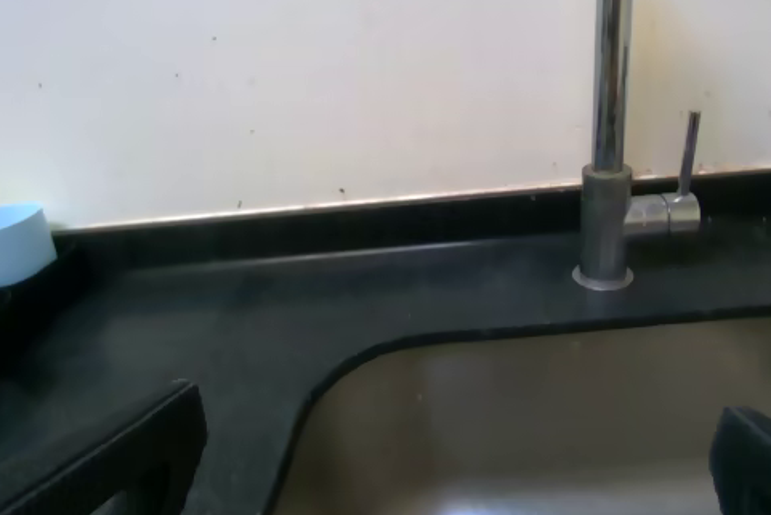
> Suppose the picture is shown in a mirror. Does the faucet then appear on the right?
no
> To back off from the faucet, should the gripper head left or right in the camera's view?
left
